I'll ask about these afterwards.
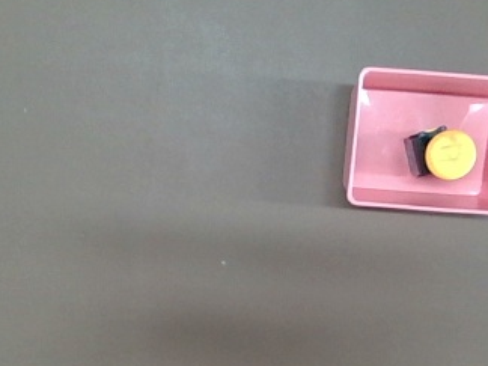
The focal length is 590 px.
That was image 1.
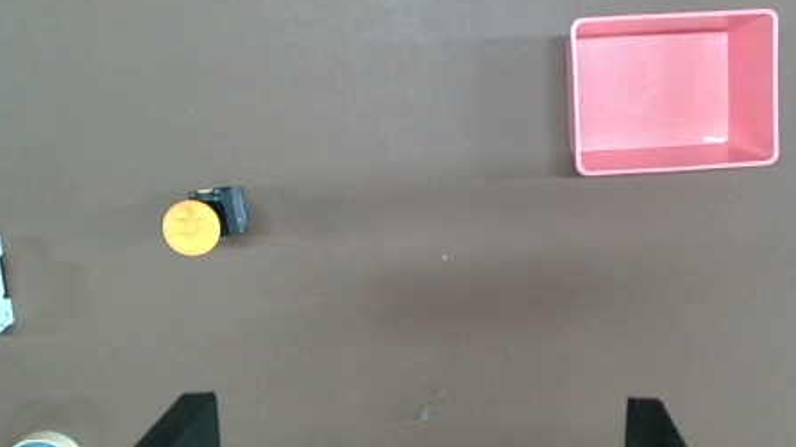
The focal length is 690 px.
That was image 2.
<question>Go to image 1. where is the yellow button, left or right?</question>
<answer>right</answer>
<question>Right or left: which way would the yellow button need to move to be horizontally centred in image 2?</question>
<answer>right</answer>
